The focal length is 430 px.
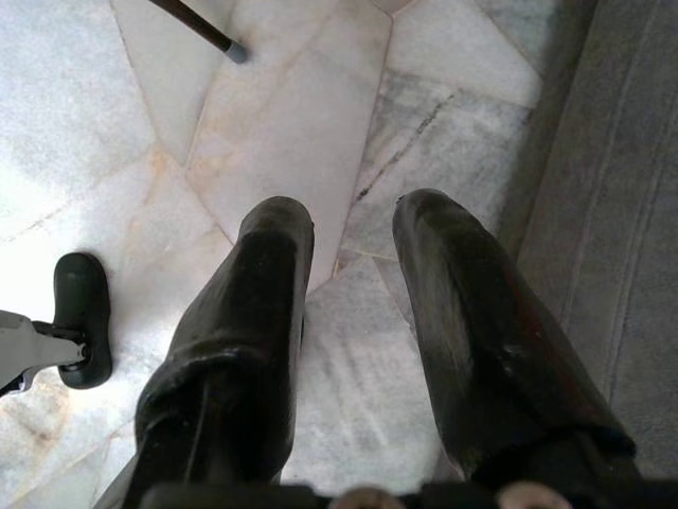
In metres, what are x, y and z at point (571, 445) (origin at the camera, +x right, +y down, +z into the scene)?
(0.036, 0.030, 0.066)

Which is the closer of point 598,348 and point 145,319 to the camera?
point 598,348

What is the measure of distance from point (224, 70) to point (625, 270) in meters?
0.580

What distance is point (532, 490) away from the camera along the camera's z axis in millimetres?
61

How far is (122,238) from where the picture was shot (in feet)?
2.078

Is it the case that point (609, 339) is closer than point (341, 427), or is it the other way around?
point (609, 339)

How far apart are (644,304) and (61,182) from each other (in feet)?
2.329

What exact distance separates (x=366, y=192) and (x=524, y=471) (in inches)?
24.03

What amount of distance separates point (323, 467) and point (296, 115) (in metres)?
0.542

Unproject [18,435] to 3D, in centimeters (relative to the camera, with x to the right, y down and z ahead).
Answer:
(-46.5, 26.9, 62.8)

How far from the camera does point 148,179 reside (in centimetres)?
63.5

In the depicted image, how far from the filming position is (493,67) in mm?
690

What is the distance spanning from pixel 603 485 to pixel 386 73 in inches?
26.96

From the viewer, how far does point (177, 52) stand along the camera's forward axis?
0.640 meters

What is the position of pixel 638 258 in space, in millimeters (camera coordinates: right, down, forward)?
(212, 6, 303)

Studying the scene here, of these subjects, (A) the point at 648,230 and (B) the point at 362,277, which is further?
(B) the point at 362,277

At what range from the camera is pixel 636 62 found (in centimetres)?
34.8

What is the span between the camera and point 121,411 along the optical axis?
0.637m

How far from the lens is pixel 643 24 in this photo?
1.156 feet

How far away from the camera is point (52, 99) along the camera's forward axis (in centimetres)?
62.6

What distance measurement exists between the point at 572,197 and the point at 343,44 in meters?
0.443
